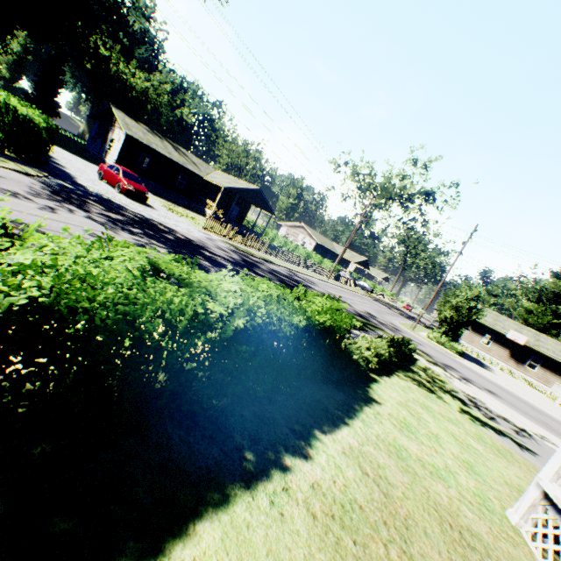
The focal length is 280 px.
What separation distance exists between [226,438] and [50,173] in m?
17.1

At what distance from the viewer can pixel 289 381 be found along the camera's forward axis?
207 inches

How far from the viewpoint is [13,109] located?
12.5 m

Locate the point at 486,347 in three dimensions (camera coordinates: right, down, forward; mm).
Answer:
(26748, 8726, 36500)

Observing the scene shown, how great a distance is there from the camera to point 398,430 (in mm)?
6312

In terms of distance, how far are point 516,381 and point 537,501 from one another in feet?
123

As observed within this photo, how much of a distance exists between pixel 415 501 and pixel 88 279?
17.8ft

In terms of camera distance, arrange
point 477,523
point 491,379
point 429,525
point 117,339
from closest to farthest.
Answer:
point 117,339
point 429,525
point 477,523
point 491,379

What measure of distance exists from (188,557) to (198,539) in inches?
6.4

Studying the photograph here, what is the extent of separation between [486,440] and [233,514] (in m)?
9.29

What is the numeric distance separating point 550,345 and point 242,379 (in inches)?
1812

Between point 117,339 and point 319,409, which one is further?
point 319,409

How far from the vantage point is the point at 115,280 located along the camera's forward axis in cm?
223

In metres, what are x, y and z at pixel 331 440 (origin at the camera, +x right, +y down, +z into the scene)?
(0.87, 2.72, 4.77)

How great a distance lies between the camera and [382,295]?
213ft

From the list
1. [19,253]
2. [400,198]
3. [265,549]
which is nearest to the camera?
[19,253]

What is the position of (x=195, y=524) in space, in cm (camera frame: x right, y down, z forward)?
(-78, 223, 257)

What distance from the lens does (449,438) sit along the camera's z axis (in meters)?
7.30

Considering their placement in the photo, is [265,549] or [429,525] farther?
[429,525]

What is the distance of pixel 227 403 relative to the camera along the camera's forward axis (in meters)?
4.35

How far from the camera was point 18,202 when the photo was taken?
26.6 feet

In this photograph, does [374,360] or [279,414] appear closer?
[279,414]

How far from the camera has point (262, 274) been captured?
55.0ft
